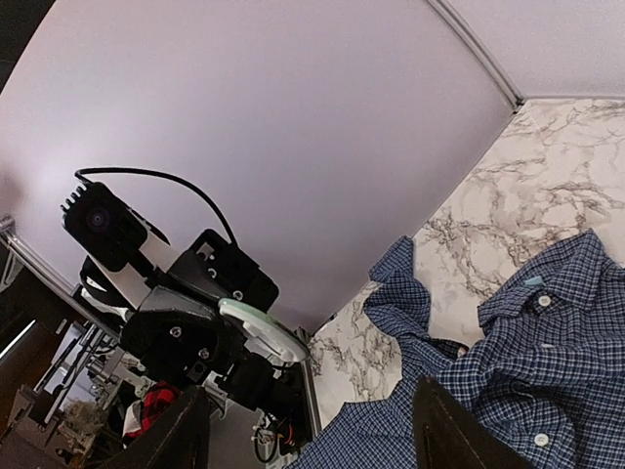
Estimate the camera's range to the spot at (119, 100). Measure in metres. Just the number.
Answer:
0.565
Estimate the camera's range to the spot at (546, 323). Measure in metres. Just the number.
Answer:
0.238
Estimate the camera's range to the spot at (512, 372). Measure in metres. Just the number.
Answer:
0.191
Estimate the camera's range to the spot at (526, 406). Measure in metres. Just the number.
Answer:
0.199
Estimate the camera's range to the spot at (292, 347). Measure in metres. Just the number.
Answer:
0.127
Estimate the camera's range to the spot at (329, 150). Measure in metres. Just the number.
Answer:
0.641
